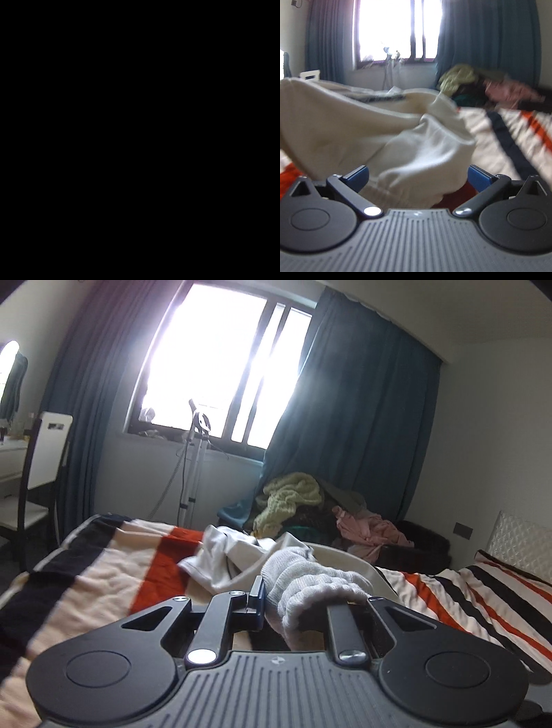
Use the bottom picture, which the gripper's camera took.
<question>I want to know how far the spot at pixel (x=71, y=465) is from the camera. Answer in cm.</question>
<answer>Depth: 143.5 cm.</answer>
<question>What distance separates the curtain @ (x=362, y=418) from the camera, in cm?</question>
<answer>Around 185.1 cm.</answer>
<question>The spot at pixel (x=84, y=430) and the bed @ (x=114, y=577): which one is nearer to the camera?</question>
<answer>The bed @ (x=114, y=577), by the look of it.</answer>
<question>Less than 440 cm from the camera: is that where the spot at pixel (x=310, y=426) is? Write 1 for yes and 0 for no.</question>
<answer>1</answer>
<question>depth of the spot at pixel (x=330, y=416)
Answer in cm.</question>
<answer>It's roughly 178.6 cm from the lens.</answer>
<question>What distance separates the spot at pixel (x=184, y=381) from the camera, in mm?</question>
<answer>1766 mm or so.</answer>
